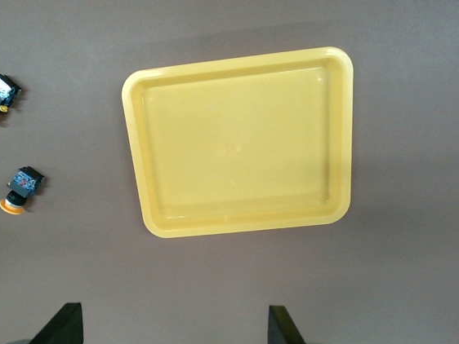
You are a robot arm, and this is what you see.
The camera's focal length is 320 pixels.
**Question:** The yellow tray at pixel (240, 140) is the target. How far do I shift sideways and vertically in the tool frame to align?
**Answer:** right by 7.9 centimetres, then up by 10.9 centimetres

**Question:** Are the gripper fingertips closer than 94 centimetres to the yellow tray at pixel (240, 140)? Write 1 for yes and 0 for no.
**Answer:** 1

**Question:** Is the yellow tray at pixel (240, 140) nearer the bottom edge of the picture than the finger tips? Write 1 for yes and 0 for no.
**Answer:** 0

